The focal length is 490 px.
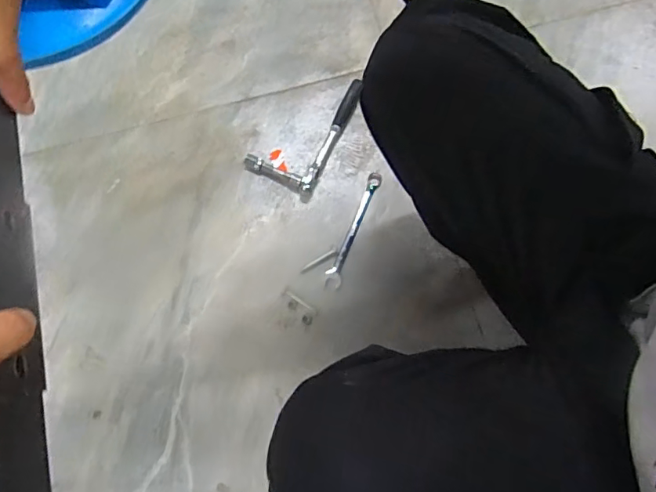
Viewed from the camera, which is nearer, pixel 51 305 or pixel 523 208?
pixel 523 208

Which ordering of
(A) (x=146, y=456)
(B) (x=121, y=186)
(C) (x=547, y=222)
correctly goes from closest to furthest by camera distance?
(C) (x=547, y=222), (A) (x=146, y=456), (B) (x=121, y=186)

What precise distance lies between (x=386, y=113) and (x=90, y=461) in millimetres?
593

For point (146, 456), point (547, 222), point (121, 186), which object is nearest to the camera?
point (547, 222)

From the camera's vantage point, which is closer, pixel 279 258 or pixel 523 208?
pixel 523 208

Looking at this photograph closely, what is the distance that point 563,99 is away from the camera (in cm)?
39.5

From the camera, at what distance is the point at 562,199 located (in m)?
0.426

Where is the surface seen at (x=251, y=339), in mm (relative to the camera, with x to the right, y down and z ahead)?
(-109, 134, 700)

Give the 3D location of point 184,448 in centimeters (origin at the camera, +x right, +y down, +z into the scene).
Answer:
(-19.6, 27.6, 66.2)

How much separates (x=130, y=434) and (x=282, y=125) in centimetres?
49.3

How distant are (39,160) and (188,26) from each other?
31.6 centimetres

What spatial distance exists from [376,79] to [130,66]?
508 millimetres

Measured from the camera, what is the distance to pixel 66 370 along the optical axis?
2.199 feet

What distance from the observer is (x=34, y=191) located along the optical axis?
28.03 inches

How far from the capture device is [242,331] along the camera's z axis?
2.296 feet

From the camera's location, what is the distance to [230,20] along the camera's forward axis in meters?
0.788

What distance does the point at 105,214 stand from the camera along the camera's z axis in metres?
0.726

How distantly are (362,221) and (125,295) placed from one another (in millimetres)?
366

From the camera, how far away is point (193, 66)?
2.525 ft

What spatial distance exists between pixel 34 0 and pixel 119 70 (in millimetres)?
359

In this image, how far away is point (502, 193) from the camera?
436 millimetres

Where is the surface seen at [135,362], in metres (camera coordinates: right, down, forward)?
(-0.272, 0.164, 0.683)

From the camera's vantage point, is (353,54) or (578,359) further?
(353,54)
